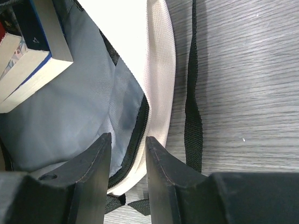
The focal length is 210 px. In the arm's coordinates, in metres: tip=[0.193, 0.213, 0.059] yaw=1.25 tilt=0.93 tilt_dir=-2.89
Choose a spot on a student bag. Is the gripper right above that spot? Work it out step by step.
Student bag: at (160, 57)
Spot straight below the gripper: (127, 140)
Error right in the picture ≈ 0.021 m
Error up in the picture ≈ 0.058 m
Picture right, in the arm's axes = (cos(yaw), sin(yaw)) = (cos(1.25), sin(1.25)) = (0.315, 0.949)
Picture up, in the arm's axes = (-sin(yaw), cos(yaw)) = (-0.949, 0.315)
Move = error right · picture right + error up · picture up = 0.021 · (0.315, 0.949) + 0.058 · (-0.949, 0.315) = (-0.048, 0.038) m
Target = tip + move = (0.193, 0.213) + (-0.048, 0.038) = (0.145, 0.251) m
Distance to move = √((-0.048)² + 0.038²) = 0.061 m
Lined up (within 0.02 m)? 0.061 ≥ 0.02, so no
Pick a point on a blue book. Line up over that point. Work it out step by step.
Blue book: at (45, 27)
Spot straight below the gripper: (127, 140)
Error right in the picture ≈ -0.110 m
Error up in the picture ≈ 0.097 m
Picture right, in the arm's axes = (cos(yaw), sin(yaw)) = (cos(1.25), sin(1.25)) = (0.315, 0.949)
Picture up, in the arm's axes = (-sin(yaw), cos(yaw)) = (-0.949, 0.315)
Move = error right · picture right + error up · picture up = -0.110 · (0.315, 0.949) + 0.097 · (-0.949, 0.315) = (-0.127, -0.074) m
Target = tip + move = (0.193, 0.213) + (-0.127, -0.074) = (0.066, 0.139) m
Distance to move = √((-0.127)² + (-0.074)²) = 0.147 m
Lined up already (within 0.02 m)? 0.147 ≥ 0.02, so no
